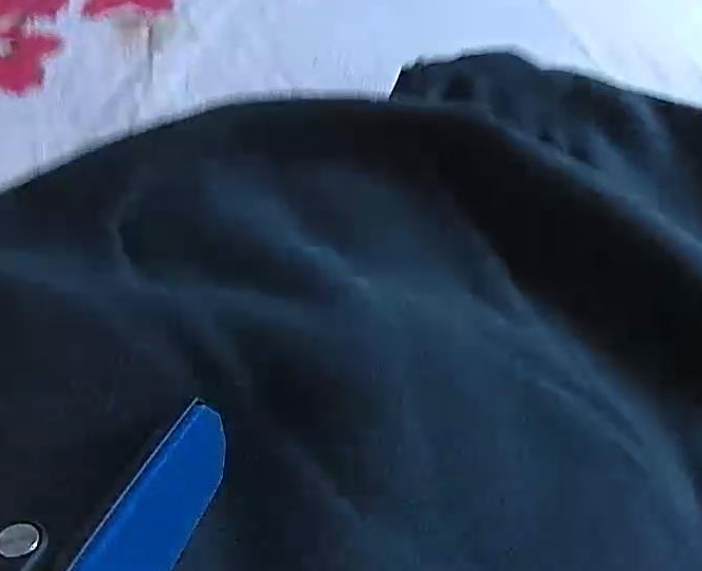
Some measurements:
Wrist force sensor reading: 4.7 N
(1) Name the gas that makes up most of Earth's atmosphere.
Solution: Nitrogen makes up most of Earth's atmosphere.
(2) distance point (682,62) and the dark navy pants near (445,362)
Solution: 288 mm
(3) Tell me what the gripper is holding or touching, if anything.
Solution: It doesn't appear to be holding anything, though its blue finger is over the dark fabric and may be touching it.
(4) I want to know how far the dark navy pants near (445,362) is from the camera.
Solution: 176 mm
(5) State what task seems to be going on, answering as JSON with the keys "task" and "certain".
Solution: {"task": "handling a piece of dark cloth, perhaps to fold or pick it up", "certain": false}
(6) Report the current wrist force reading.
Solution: 4.7 N
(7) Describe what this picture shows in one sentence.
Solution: A rumpled dark piece of fabric, likely a garment, lies on a pale surface with red patches in one corner, and a blue gripper finger reaches in from the bottom left.
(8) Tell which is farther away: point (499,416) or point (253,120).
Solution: point (253,120)
